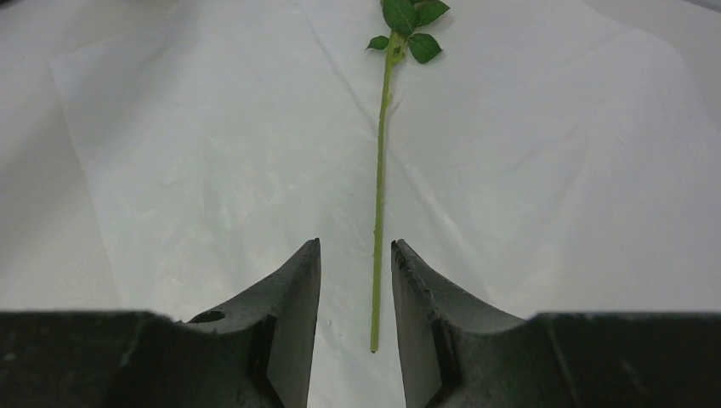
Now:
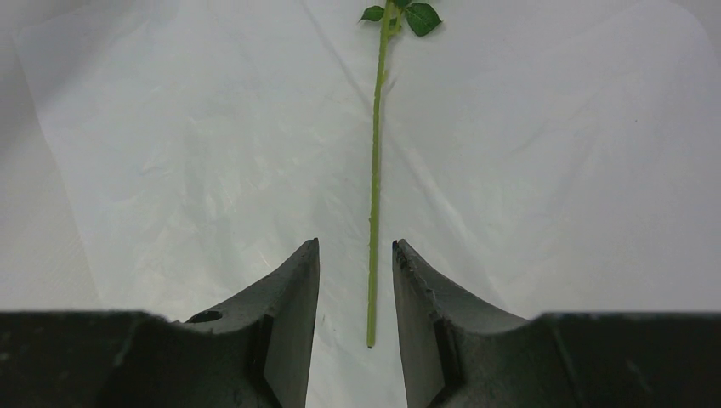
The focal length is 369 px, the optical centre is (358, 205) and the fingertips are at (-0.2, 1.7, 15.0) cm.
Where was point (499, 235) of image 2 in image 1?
[495, 248]
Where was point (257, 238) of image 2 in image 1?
[268, 248]
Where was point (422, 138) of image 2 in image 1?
[424, 157]
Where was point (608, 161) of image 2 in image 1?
[597, 179]
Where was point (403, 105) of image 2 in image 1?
[405, 127]
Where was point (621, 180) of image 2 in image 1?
[611, 197]
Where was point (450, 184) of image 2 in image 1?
[449, 199]
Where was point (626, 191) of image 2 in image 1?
[615, 207]
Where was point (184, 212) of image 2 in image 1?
[201, 222]
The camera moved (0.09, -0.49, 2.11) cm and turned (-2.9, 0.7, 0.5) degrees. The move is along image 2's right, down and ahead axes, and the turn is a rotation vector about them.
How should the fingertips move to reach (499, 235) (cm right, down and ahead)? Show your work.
Match in image 1: (495, 248)
Lens distortion: small
Without the rotation = (495, 248) rotated by (2.9, -0.7, -0.5) degrees = (490, 228)
Shift in x = 490 - 499 = -9 px, too small to triangulate
Estimated depth ≈ 27.7 cm
Right of the camera = (x - centre x) · depth / focal length = (499 - 358) · 27.7 / 369 = 10.6 cm
Down from the camera = (y - centre y) · depth / focal length = (235 - 205) · 27.7 / 369 = 2.3 cm
Offset = (right, down, depth) - fingertips = (10.6, 2.3, 27.7) - (-0.2, 1.7, 15.0) = (10.8, 0.6, 12.7) cm
Is that point where the fingertips would close? no
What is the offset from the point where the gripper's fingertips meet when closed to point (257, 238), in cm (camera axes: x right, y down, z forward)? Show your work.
Match in image 1: (268, 248)
Lens distortion: small
Without the rotation = (268, 248) rotated by (2.9, -0.7, -0.5) degrees = (264, 230)
Shift in y = 230 - 238 = -8 px, too small to triangulate
Estimated depth ≈ 28.4 cm
Right of the camera = (x - centre x) · depth / focal length = (257 - 358) · 28.4 / 369 = -7.8 cm
Down from the camera = (y - centre y) · depth / focal length = (238 - 205) · 28.4 / 369 = 2.5 cm
Offset = (right, down, depth) - fingertips = (-7.8, 2.5, 28.4) - (-0.2, 1.7, 15.0) = (-7.6, 0.8, 13.4) cm
Is that point where the fingertips would close? no
